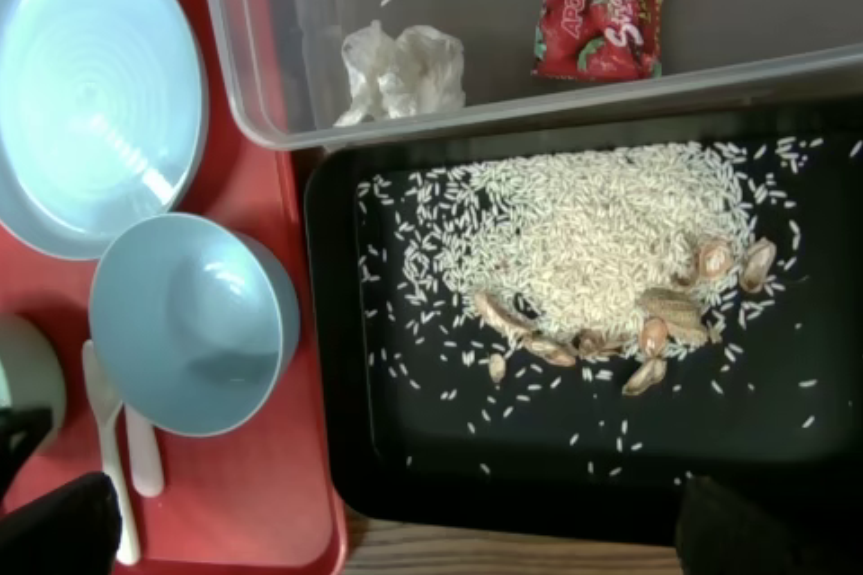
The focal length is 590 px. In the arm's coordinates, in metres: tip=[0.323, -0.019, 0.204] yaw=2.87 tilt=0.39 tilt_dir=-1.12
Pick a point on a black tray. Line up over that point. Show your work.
Black tray: at (853, 477)
Where the gripper would land: (508, 303)
Error right in the picture ≈ 0.159 m
Error up in the picture ≈ -0.072 m
Picture right, in the arm's axes = (cos(yaw), sin(yaw)) = (cos(2.87), sin(2.87)) = (-0.963, 0.268)
Picture up, in the arm's axes = (-sin(yaw), cos(yaw)) = (-0.268, -0.963)
Move = error right × picture right + error up × picture up = 0.159 × (-0.963, 0.268) + (-0.072) × (-0.268, -0.963) = (-0.134, 0.112) m
New position = tip + move = (0.323, -0.019) + (-0.134, 0.112) = (0.189, 0.093) m
Distance to move = √((-0.134)² + 0.112²) = 0.175 m
Lined up before the move (within 0.02 m)? 0.175 ≥ 0.02, so no
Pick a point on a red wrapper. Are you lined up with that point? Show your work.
Red wrapper: at (601, 20)
Where the gripper would land: (508, 303)
Error right in the picture ≈ 0.037 m
Error up in the picture ≈ 0.131 m
Picture right, in the arm's axes = (cos(yaw), sin(yaw)) = (cos(2.87), sin(2.87)) = (-0.963, 0.268)
Picture up, in the arm's axes = (-sin(yaw), cos(yaw)) = (-0.268, -0.963)
Move = error right × picture right + error up × picture up = 0.037 × (-0.963, 0.268) + 0.131 × (-0.268, -0.963) = (-0.071, -0.116) m
New position = tip + move = (0.323, -0.019) + (-0.071, -0.116) = (0.252, -0.135) m
Distance to move = √((-0.071)² + (-0.116)²) = 0.136 m
Lined up (within 0.02 m)? 0.136 ≥ 0.02, so no
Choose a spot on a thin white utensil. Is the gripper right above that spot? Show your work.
Thin white utensil: at (108, 455)
Where the gripper would land: (508, 303)
Error right in the picture ≈ -0.259 m
Error up in the picture ≈ -0.117 m
Picture right, in the arm's axes = (cos(yaw), sin(yaw)) = (cos(2.87), sin(2.87)) = (-0.963, 0.268)
Picture up, in the arm's axes = (-sin(yaw), cos(yaw)) = (-0.268, -0.963)
Move = error right × picture right + error up × picture up = -0.259 × (-0.963, 0.268) + (-0.117) × (-0.268, -0.963) = (0.281, 0.043) m
New position = tip + move = (0.323, -0.019) + (0.281, 0.043) = (0.604, 0.024) m
Distance to move = √(0.281² + 0.043²) = 0.284 m
Lined up (within 0.02 m)? 0.284 ≥ 0.02, so no
